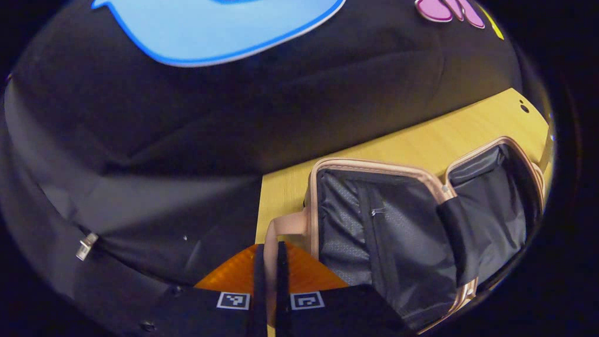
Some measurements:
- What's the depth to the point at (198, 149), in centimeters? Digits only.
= 29.5
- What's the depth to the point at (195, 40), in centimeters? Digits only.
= 13.9
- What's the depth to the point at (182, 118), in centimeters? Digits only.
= 23.0
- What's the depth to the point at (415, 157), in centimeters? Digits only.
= 33.7
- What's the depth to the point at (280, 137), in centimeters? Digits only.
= 32.2
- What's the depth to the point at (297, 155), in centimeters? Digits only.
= 38.2
